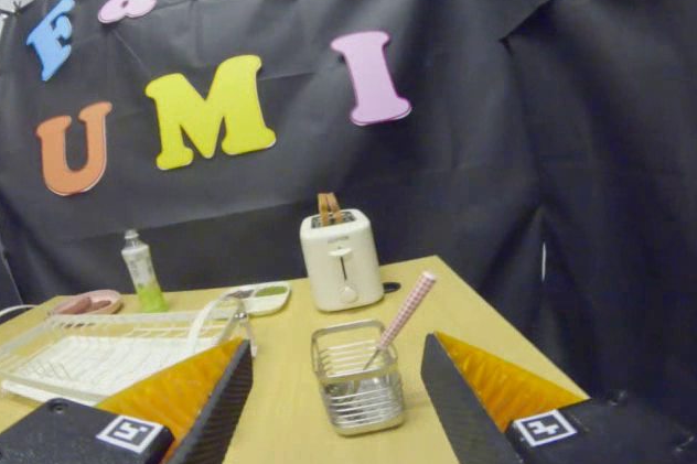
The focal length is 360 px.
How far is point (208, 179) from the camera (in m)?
0.876
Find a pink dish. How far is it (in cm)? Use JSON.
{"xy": [89, 303], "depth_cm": 71.3}
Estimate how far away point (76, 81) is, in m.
0.828
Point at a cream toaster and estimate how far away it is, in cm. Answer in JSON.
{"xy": [340, 259], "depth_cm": 57.6}
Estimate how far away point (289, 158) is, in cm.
88.3
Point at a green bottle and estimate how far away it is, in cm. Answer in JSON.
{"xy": [141, 272], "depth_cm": 64.8}
